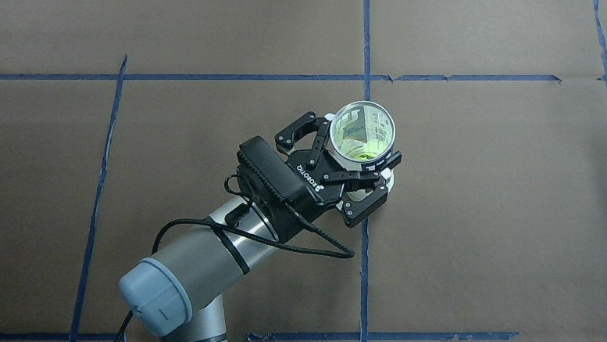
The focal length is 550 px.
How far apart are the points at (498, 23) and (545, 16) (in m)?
0.09
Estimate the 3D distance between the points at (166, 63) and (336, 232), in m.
0.40
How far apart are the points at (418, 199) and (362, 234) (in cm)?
9.9
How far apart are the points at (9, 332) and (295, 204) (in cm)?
52.1
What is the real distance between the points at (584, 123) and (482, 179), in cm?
19.3
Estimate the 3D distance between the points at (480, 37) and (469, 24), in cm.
2.9
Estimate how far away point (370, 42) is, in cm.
92.4
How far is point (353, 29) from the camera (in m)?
0.93
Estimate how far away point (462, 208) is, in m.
0.82
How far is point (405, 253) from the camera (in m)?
0.80
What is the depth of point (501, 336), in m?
0.76
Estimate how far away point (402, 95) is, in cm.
88.8
